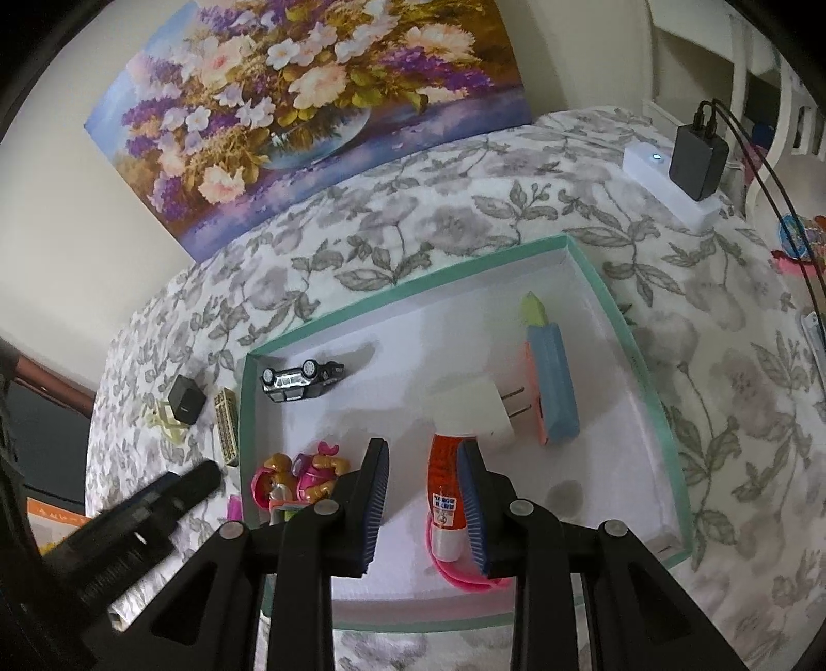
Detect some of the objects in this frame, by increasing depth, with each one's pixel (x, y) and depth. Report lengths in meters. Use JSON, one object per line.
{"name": "blue eraser", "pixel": [558, 416], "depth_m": 0.151}
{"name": "orange glue stick", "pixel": [448, 531], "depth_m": 0.152}
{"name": "white power adapter", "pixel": [475, 407], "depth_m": 0.181}
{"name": "pink toy figure", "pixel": [317, 475], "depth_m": 0.199}
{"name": "silver toy car", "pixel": [309, 380], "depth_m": 0.227}
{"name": "white tray", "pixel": [398, 346], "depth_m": 0.246}
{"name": "black cube", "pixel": [186, 400], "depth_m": 0.291}

